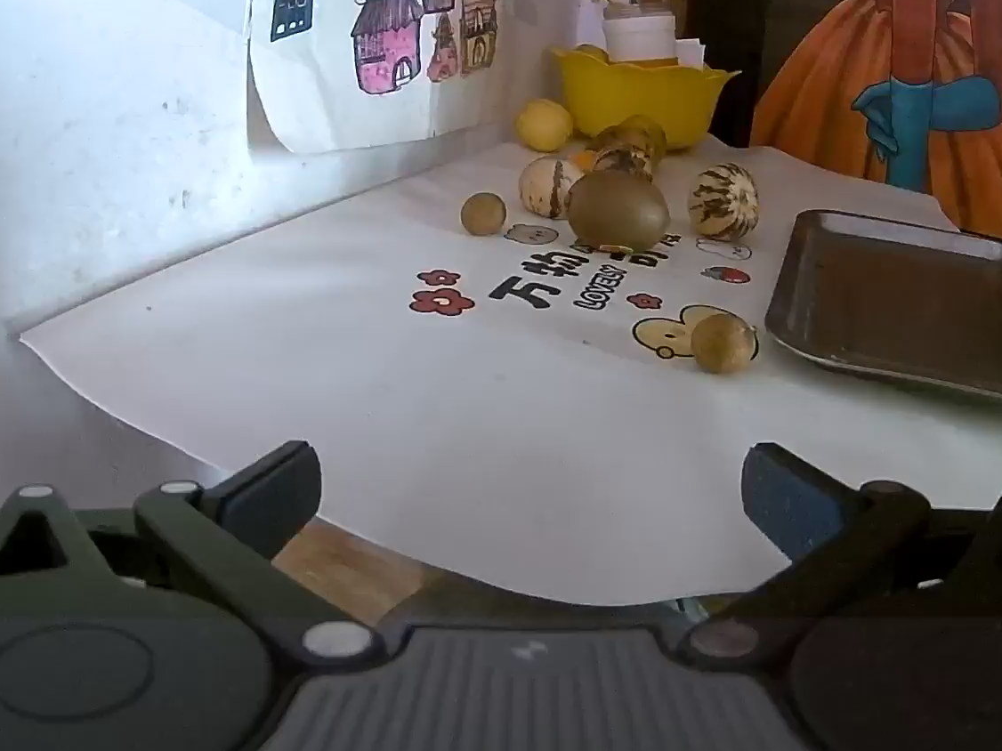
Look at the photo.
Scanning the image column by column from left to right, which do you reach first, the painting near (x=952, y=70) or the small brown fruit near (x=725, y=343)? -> the small brown fruit
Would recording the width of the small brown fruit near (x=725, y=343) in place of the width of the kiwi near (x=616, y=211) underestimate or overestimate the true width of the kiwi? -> underestimate
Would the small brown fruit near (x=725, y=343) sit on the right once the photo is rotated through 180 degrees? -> no
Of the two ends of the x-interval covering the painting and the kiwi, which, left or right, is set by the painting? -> right
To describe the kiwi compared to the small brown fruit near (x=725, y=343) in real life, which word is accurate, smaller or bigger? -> bigger
